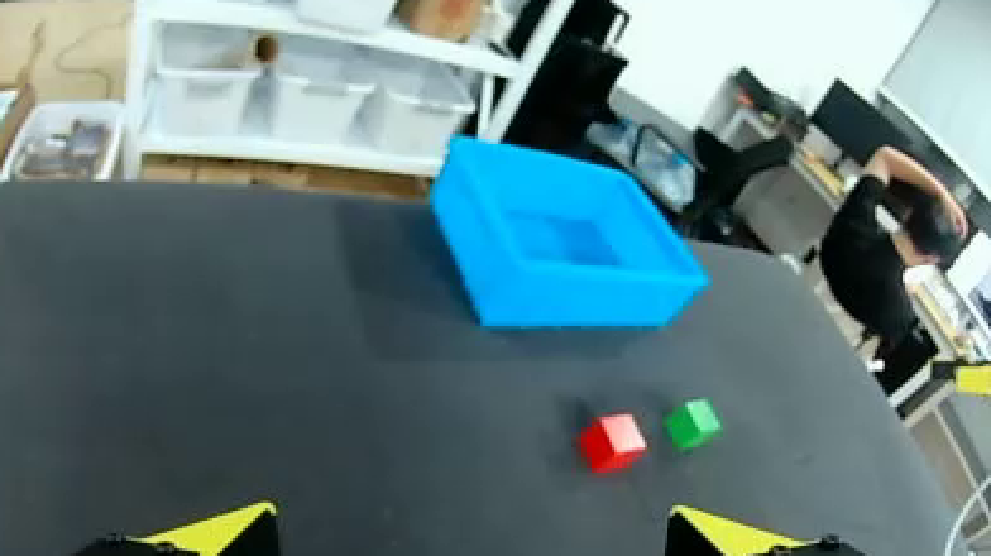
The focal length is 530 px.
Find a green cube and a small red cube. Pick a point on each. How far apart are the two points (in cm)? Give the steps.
Green cube: at (693, 425), depth ≈ 40.0 cm
Small red cube: at (610, 443), depth ≈ 34.7 cm
Offset across the image ≈ 8.5 cm
Depth offset = 40.0 − 34.7 = 5.3 cm
Straight-line distance = √(offset across the image² + depth offset²) = √(8.5² + 5.3²) = 10.0 cm
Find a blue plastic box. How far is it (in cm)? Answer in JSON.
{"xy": [559, 241], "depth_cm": 54.2}
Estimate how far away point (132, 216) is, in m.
0.33
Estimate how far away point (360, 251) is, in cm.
41.3
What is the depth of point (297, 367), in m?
0.32
